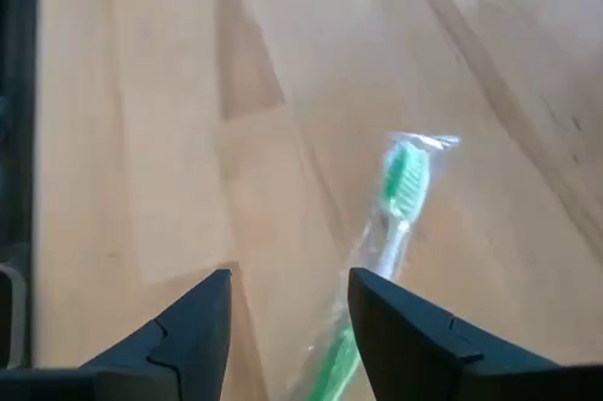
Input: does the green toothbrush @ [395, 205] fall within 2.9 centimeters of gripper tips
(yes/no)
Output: no
